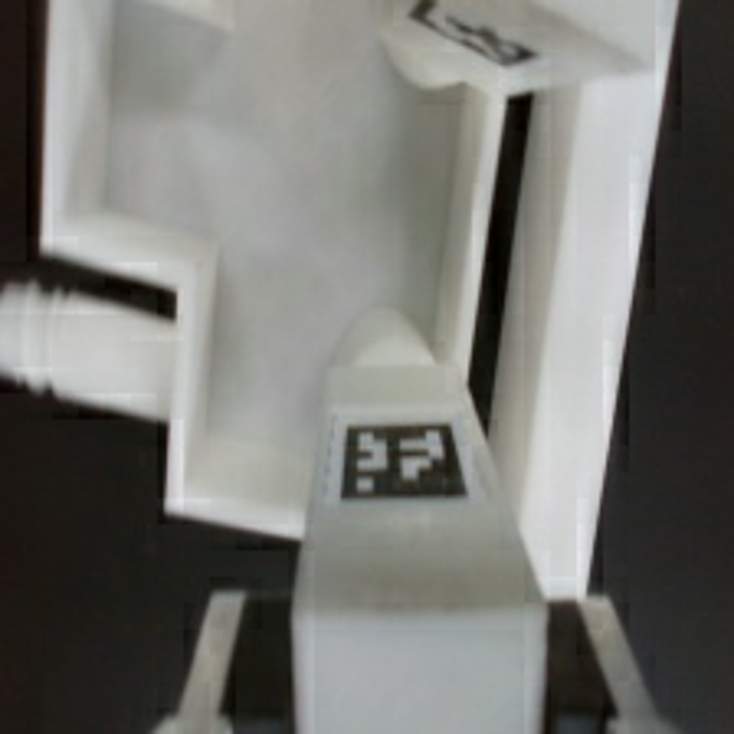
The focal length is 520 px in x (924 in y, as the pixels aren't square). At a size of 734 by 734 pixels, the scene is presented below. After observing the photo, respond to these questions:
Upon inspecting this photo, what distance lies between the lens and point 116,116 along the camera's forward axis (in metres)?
0.138

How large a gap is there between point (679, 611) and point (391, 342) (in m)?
0.115

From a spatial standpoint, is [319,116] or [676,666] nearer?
[319,116]

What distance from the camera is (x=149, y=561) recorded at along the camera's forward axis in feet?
0.517

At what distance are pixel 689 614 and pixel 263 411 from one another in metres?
0.145

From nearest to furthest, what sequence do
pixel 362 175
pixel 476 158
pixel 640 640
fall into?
pixel 476 158 → pixel 362 175 → pixel 640 640

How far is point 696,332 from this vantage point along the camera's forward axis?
0.527 ft

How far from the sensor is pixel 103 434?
0.496 ft

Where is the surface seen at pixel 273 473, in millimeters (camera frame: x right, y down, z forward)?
(-27, 17, 142)

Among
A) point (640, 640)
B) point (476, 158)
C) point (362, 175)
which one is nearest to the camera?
point (476, 158)

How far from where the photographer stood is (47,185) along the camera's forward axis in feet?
0.381

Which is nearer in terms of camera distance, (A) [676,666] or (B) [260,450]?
(B) [260,450]

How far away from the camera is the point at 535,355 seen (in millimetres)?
134

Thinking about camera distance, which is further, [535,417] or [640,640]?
[640,640]

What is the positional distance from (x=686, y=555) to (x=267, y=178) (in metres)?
0.150

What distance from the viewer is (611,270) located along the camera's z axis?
126 millimetres

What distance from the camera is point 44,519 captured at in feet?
0.503

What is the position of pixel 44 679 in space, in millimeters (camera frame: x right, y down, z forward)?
(-101, 56, 160)

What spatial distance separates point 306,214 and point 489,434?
0.217 ft

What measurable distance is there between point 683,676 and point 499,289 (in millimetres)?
102

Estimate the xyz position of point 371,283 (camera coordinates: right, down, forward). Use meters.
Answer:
(0.000, -0.013, 0.149)

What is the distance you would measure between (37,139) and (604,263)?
14.8 centimetres

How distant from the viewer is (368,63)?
0.141 metres
